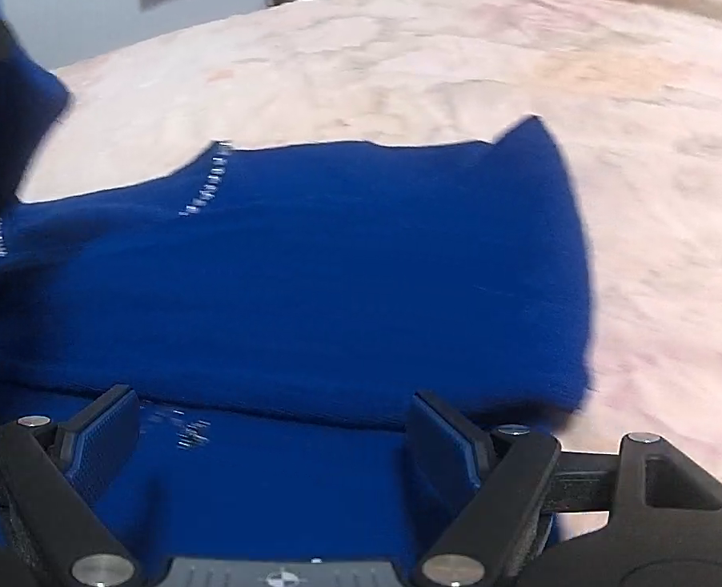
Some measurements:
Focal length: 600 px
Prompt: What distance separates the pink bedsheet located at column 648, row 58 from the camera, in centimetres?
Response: 33.9 cm.

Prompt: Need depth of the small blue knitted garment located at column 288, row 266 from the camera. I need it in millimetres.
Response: 250 mm.

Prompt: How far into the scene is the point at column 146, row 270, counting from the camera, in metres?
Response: 0.265 m.

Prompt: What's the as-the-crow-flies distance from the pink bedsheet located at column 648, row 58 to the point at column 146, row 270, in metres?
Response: 0.333 m.

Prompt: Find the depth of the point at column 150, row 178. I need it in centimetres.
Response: 36.6 cm.

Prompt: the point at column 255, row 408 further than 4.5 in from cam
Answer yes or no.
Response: Yes.

